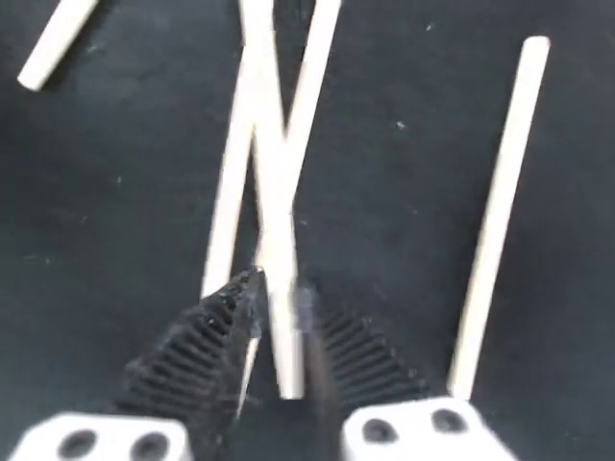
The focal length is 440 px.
nearer of the point at (469, 74) and the point at (469, 363) - The point at (469, 74)
the gripped chopstick at pixel (277, 231) z distance from camera - 126mm
depth to the point at (355, 188) - 124mm
the point at (34, 188) depth from viewpoint - 120mm
viewer distance to the point at (574, 281) - 135mm
camera range to the point at (278, 363) - 135mm
